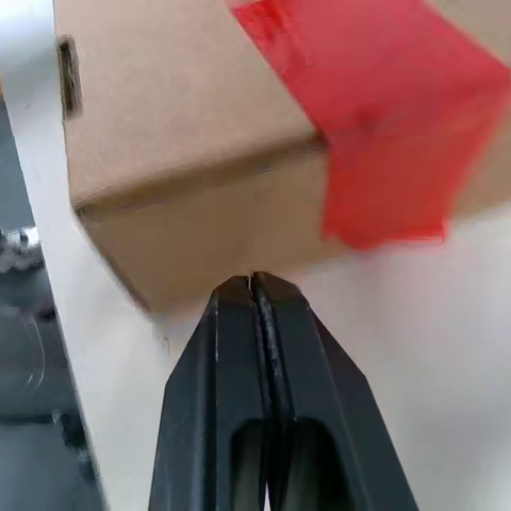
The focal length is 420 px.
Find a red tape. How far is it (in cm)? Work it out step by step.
Pixel: (376, 118)
Edges: (319, 131), (495, 57)
Size in pixels = √((495 − 319)² + (131 − 57)²) = 191 px
Real size ≈ 4.6 cm
Depth = focal length × real size / size in pixels = 420 × 4.6 / 191 = 10.1 cm
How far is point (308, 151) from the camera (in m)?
0.094
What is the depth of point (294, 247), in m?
0.119
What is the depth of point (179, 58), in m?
0.111
